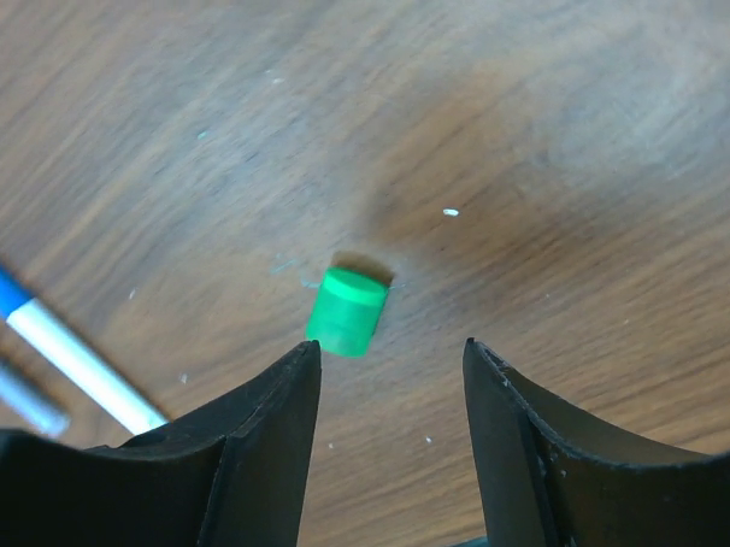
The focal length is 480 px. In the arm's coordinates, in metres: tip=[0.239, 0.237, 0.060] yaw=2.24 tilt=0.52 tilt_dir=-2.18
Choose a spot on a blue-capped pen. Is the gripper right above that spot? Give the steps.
Blue-capped pen: at (25, 313)
Where the gripper would land: (411, 295)
Gap right in the picture ≈ -0.175 m
Gap up in the picture ≈ -0.015 m
Picture right, in the arm's axes = (cos(yaw), sin(yaw)) = (cos(2.24), sin(2.24)) = (-0.620, 0.784)
Picture up, in the arm's axes = (-sin(yaw), cos(yaw)) = (-0.784, -0.620)
Move = gap right × picture right + gap up × picture up = -0.175 × (-0.620, 0.784) + (-0.015) × (-0.784, -0.620) = (0.120, -0.128) m
New position = tip + move = (0.239, 0.237) + (0.120, -0.128) = (0.359, 0.109) m
Distance to move = √(0.120² + (-0.128)²) = 0.175 m
Lined up (within 0.02 m)? 0.175 ≥ 0.02, so no
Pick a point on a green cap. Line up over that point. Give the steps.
Green cap: at (352, 300)
Where the gripper would land: (411, 295)
Gap right in the picture ≈ -0.022 m
Gap up in the picture ≈ 0.002 m
Picture right, in the arm's axes = (cos(yaw), sin(yaw)) = (cos(2.24), sin(2.24)) = (-0.620, 0.784)
Picture up, in the arm's axes = (-sin(yaw), cos(yaw)) = (-0.784, -0.620)
Move = gap right × picture right + gap up × picture up = -0.022 × (-0.620, 0.784) + 0.002 × (-0.784, -0.620) = (0.012, -0.018) m
New position = tip + move = (0.239, 0.237) + (0.012, -0.018) = (0.251, 0.219) m
Distance to move = √(0.012² + (-0.018)²) = 0.022 m
Already lined up (within 0.02 m)? 0.022 ≥ 0.02, so no
